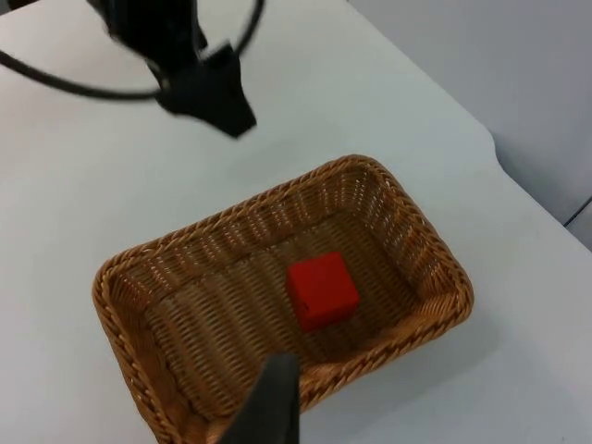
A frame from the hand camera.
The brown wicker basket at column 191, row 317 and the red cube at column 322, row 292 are 12.6 cm apart.
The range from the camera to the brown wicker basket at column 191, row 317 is 51.3 cm.
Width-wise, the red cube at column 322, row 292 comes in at 5.6 cm.
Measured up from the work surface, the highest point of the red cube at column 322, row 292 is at 6.9 cm.
